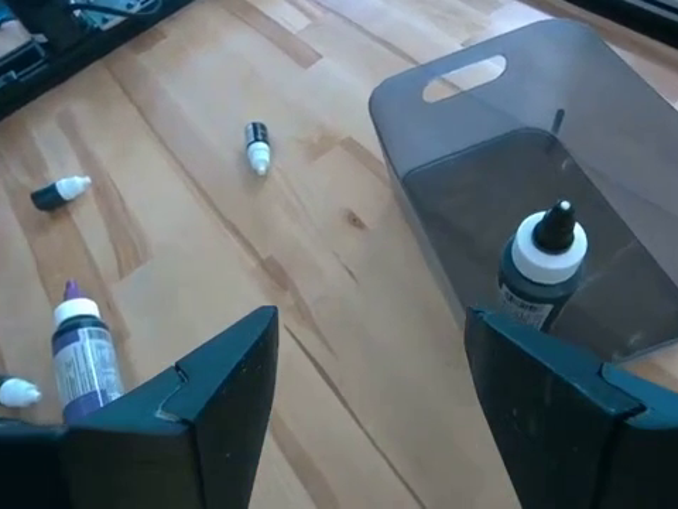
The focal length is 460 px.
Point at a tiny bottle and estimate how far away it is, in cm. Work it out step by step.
Position in the image: (540, 275)
Opposite edges: (511, 239), (578, 285)
Size in the image = sqrt((578 - 511)^2 + (285 - 239)^2) = 81 px
Actual size ≈ 3.5 cm
Depth = focal length * actual size / size in the image = 460 * 3.5 / 81 = 19.9 cm
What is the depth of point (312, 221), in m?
0.34
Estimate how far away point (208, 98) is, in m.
0.43
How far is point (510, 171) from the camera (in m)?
0.32
